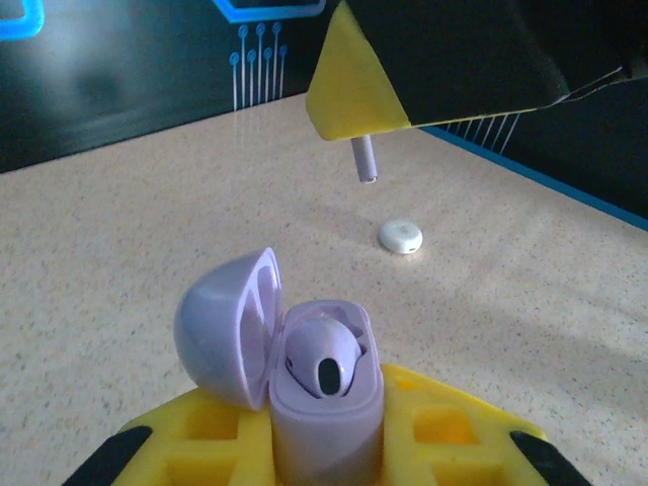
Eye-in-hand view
The z-distance from the camera to the small white earbud at [322, 349] is 6 cm.
